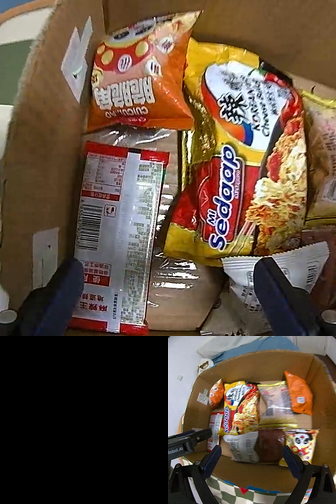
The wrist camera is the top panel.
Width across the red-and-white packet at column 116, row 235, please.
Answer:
5.2 cm
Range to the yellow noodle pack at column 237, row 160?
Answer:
16.8 cm
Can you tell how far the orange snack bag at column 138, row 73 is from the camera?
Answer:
14.9 cm
